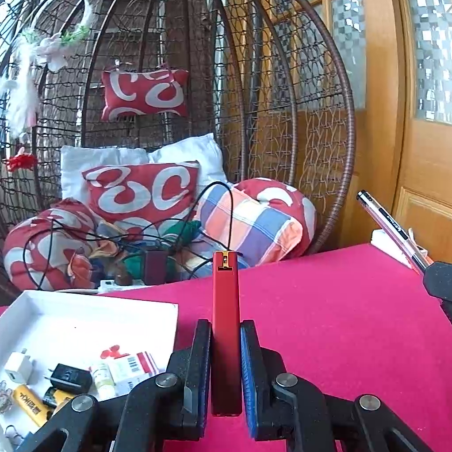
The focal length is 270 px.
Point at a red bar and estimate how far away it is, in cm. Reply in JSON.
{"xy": [225, 328], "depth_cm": 11.6}
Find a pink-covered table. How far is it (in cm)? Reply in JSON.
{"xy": [359, 328], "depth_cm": 36.4}
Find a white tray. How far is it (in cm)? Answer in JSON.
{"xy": [156, 315], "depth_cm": 35.3}
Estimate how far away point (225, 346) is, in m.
0.11
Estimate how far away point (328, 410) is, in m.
0.07
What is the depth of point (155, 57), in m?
0.75
